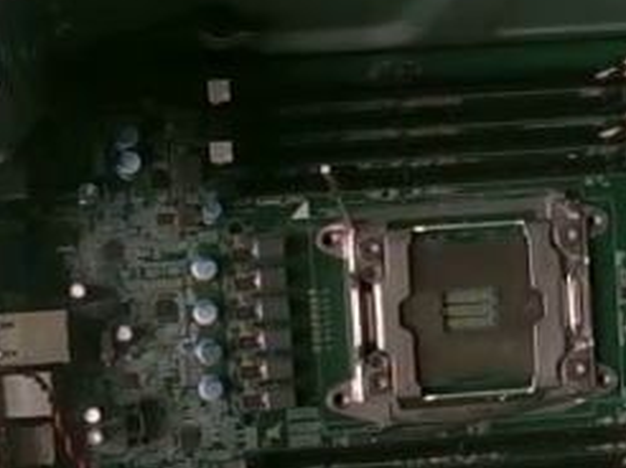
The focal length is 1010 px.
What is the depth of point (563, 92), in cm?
34.4
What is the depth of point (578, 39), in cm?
34.2
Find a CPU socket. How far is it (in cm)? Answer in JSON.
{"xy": [472, 309], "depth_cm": 34.7}
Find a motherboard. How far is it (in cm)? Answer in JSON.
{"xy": [433, 377], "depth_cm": 34.8}
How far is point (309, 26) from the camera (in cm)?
32.9
